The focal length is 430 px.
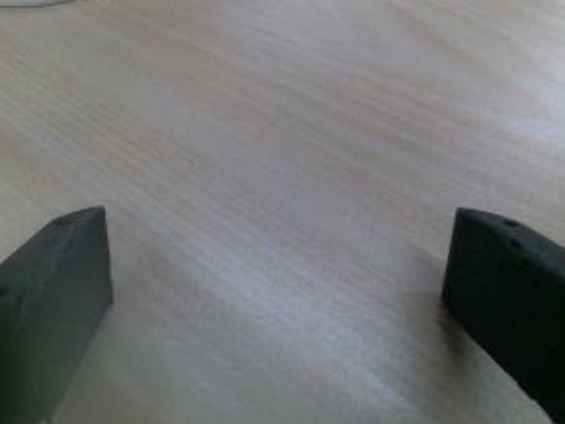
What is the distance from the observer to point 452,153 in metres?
0.134

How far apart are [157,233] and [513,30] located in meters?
0.146

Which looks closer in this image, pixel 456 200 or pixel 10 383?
pixel 10 383

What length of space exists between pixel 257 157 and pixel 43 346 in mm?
81

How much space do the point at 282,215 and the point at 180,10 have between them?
92 millimetres

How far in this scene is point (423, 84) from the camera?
0.146 metres

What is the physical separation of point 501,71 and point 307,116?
70mm

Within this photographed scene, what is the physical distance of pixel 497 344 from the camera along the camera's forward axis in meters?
0.082

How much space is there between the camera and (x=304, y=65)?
0.480 feet

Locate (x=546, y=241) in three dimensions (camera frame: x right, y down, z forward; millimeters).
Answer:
(46, 5, 79)

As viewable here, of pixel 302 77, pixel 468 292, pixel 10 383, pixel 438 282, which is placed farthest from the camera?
pixel 302 77

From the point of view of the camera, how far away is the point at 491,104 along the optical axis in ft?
0.474

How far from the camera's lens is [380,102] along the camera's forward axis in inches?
5.56

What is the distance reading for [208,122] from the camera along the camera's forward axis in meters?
0.131

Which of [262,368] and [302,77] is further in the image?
[302,77]

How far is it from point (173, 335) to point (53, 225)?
39mm

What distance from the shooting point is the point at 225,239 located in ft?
0.370

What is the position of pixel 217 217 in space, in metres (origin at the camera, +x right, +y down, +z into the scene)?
(-0.018, 0.002, 0.116)

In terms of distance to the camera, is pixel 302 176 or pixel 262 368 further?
pixel 302 176

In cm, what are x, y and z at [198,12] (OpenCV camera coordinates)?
(-3.1, -7.4, 15.4)

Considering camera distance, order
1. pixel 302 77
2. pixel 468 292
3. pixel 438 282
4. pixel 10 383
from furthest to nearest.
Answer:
pixel 302 77 > pixel 438 282 > pixel 468 292 > pixel 10 383

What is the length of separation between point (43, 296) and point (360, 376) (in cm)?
7.1

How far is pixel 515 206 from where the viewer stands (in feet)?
0.417
